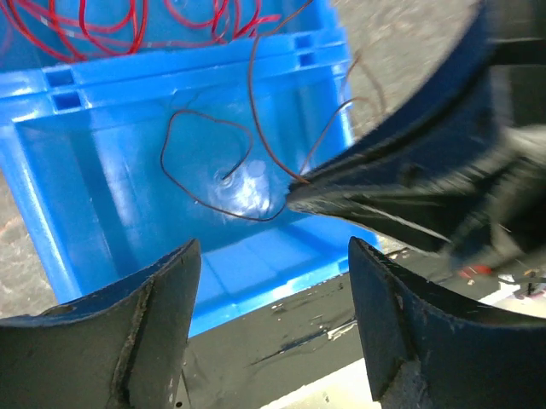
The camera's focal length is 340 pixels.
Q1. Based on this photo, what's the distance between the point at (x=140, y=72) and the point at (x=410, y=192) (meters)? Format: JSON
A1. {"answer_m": 0.146}

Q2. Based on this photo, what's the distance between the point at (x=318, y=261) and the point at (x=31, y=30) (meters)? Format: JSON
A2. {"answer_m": 0.258}

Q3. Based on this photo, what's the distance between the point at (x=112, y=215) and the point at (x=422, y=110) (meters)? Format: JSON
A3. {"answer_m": 0.249}

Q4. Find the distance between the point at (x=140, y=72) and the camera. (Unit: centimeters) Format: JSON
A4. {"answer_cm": 17.2}

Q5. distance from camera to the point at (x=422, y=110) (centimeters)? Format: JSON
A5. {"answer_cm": 11.2}

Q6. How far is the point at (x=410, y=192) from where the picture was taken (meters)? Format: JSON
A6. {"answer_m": 0.114}

